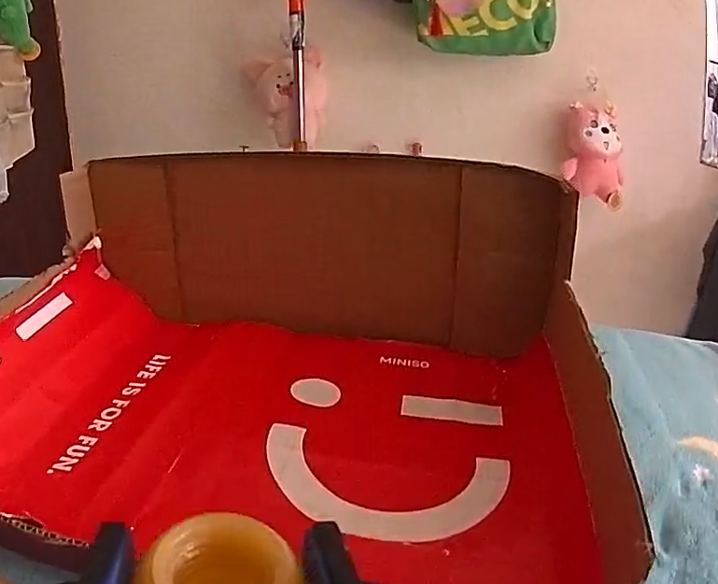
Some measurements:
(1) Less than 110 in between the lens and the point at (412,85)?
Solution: Yes
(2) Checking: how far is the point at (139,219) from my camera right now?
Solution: Around 16.6 in
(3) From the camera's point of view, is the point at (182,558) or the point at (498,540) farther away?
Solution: The point at (498,540)
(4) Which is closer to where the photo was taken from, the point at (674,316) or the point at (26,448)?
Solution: The point at (26,448)
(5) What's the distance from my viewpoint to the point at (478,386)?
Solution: Around 15.0 in
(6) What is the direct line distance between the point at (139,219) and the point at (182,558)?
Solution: Around 14.6 in
